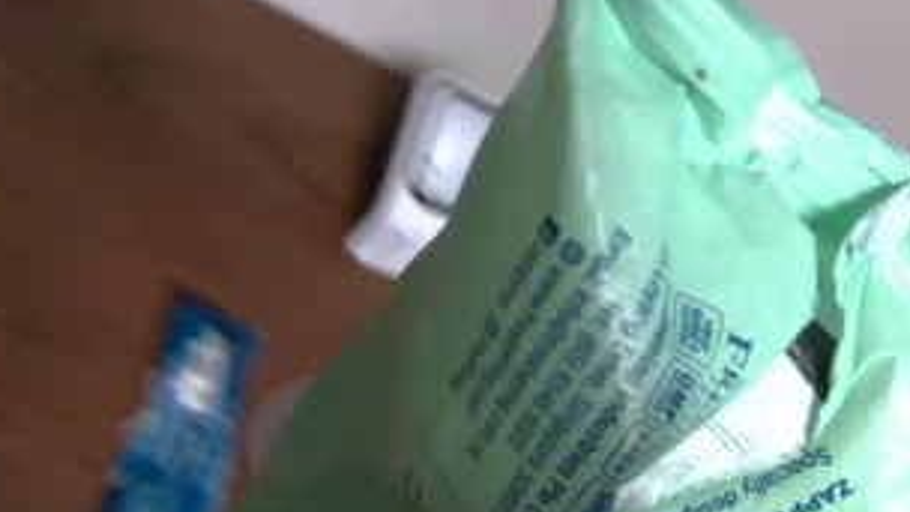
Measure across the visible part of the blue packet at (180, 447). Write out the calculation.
Actual span ≈ 5.9 cm
Edges: (131, 436), (233, 460)
Span in the image = sqrt((233 - 131)^2 + (460 - 436)^2) = 105 px
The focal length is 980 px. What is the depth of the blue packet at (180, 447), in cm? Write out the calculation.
Depth = focal length * actual span / span in the image = 980 * 5.9 / 105 = 55.1 cm
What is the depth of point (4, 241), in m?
0.530
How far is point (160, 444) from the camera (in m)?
0.543
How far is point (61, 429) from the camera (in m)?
0.514
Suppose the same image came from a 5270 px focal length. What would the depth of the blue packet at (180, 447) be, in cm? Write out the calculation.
Depth = focal length * actual span / span in the image = 5270 * 5.9 / 105 = 296.1 cm
